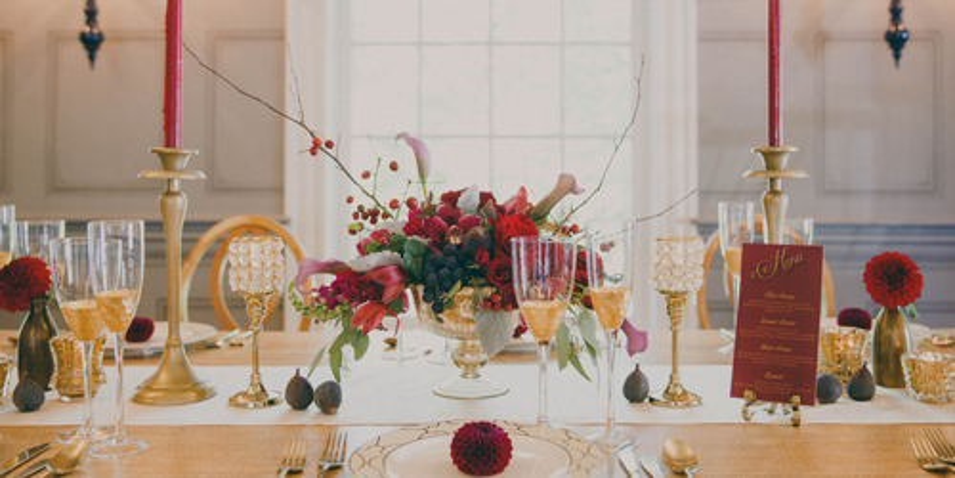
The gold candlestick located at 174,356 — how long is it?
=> 0.30 m
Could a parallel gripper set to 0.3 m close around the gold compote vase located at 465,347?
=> yes
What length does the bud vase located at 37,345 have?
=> 0.10 m
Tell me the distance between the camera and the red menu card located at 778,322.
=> 1.13 m
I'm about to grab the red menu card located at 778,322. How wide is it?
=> 0.09 m
